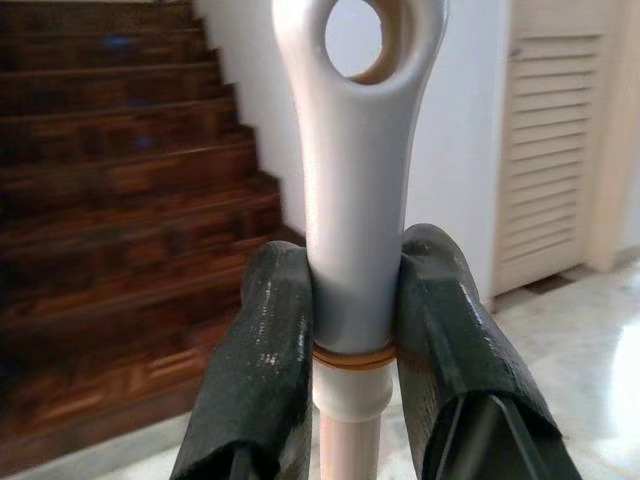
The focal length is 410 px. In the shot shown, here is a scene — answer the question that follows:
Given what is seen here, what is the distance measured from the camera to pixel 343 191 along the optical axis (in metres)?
0.07

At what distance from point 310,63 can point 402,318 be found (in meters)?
0.05

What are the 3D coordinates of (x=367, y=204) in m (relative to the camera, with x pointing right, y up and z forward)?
(0.008, 0.006, 0.075)

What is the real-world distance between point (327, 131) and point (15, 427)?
3.730 ft

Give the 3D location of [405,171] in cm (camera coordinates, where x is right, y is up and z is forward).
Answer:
(1.5, 1.2, 7.6)

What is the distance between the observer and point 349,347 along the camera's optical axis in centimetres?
8.9

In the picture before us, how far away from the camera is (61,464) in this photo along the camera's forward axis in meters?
0.90

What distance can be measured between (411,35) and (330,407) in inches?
3.29

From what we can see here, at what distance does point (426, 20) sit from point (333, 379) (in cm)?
7.4

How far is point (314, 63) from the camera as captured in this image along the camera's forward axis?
6.4 centimetres

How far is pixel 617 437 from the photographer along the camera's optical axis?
967 millimetres

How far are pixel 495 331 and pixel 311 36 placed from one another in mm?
57

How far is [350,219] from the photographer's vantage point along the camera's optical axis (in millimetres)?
76

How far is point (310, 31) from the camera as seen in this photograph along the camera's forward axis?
0.06 metres

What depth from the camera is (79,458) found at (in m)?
0.91

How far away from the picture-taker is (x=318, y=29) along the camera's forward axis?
0.06m

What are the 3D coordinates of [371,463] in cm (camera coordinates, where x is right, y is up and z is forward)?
(1.4, -6.6, 11.8)
